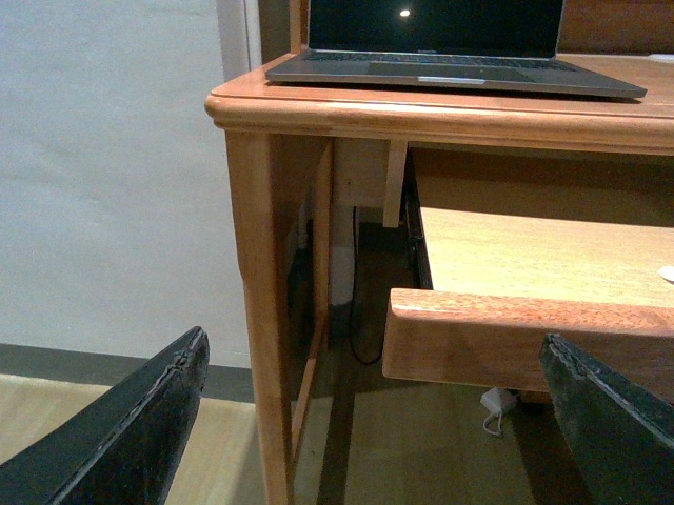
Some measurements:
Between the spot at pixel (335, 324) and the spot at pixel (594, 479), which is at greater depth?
It's the spot at pixel (335, 324).
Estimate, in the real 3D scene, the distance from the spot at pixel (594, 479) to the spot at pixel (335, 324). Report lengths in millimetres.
About 1019 mm.
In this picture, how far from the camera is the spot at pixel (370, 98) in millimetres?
Looks like 307 mm.
